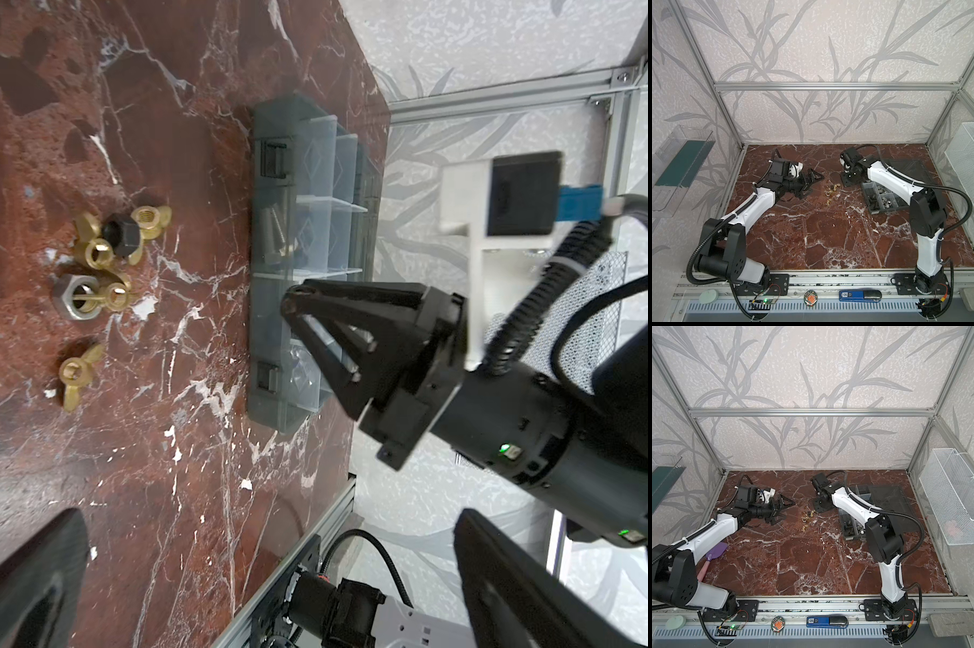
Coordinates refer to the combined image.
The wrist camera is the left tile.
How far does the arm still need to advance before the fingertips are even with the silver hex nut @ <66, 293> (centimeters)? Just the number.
11.9
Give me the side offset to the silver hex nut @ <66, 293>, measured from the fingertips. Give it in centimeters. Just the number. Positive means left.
11.1
